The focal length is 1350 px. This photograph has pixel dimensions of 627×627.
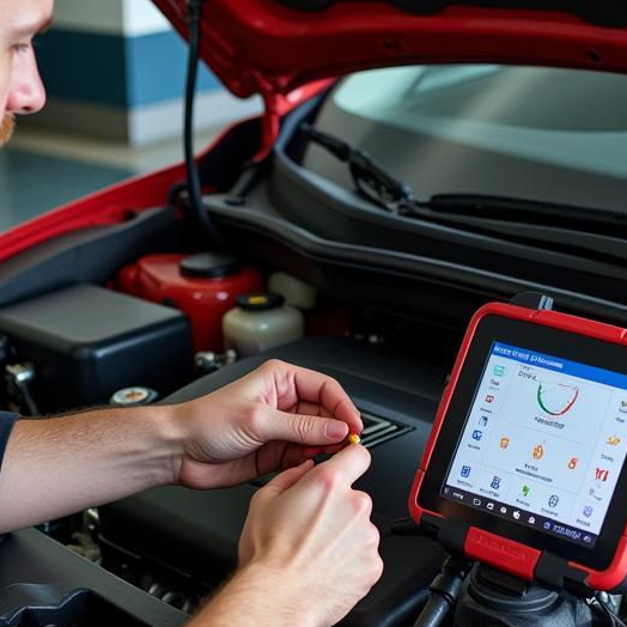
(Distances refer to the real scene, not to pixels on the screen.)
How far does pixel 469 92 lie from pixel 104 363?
75 cm

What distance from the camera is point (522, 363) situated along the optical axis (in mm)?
1257

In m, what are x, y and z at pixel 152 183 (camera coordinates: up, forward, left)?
(0.23, 2.45, 0.29)

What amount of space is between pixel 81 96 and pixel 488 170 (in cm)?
543

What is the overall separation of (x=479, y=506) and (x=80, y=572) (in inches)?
17.6

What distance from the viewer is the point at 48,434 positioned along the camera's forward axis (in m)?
1.53

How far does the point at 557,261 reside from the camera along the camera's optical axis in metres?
1.70

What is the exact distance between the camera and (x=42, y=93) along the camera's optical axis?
1325mm

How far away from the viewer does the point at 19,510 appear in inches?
58.5

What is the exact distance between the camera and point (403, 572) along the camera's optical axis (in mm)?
1357

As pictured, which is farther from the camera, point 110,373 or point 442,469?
point 110,373

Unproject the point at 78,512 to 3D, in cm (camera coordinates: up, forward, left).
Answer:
(-24, 162, 29)

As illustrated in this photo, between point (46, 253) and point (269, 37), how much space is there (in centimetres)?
50

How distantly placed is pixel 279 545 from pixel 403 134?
1.07 metres

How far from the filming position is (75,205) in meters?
2.34

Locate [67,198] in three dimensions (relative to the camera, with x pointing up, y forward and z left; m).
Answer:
(0.51, 5.99, 1.08)

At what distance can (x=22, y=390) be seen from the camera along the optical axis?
75.4 inches

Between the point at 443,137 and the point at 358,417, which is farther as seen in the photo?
the point at 443,137

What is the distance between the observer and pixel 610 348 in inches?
47.3

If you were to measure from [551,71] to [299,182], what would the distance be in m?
0.44

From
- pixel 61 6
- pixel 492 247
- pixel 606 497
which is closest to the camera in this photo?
pixel 606 497

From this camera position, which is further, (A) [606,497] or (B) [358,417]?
(B) [358,417]

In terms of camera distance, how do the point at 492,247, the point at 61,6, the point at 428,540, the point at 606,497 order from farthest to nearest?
the point at 61,6 → the point at 492,247 → the point at 428,540 → the point at 606,497
